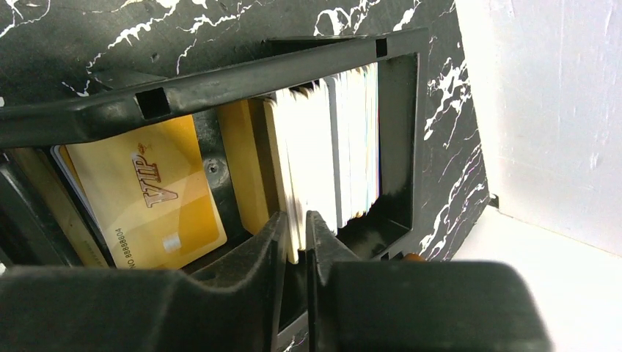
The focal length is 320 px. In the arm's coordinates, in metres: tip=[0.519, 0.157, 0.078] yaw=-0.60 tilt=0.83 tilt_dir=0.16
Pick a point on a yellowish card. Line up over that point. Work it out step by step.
Yellowish card: at (138, 168)
Where the gripper would land: (260, 197)
Gap right in the image: about -0.054 m
Gap up in the image: about 0.024 m
Image right, in the arm's axes = (cos(yaw), sin(yaw)) = (cos(-0.60), sin(-0.60)) = (0.825, -0.565)
Image up, in the arm's axes = (-sin(yaw), cos(yaw)) = (0.565, 0.825)
Move = gap right * image right + gap up * image up = -0.054 * (0.825, -0.565) + 0.024 * (0.565, 0.825) = (-0.031, 0.050) m
Goal = tip + move = (0.519, 0.157) + (-0.031, 0.050) = (0.488, 0.207) m
Distance to move = sqrt((-0.031)^2 + 0.050^2) = 0.059 m
Already lined up (within 0.02 m)? 0.059 >= 0.02, so no
